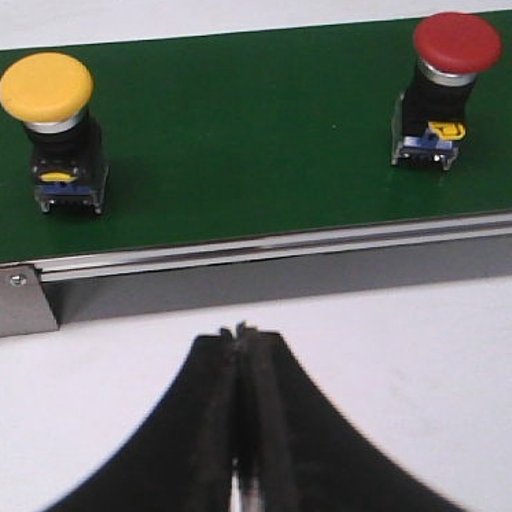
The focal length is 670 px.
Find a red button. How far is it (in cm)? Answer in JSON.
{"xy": [456, 41], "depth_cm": 31.2}
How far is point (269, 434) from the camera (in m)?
0.083
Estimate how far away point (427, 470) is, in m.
0.334
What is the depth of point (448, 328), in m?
0.378
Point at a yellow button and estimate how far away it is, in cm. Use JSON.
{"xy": [47, 85], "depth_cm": 28.7}
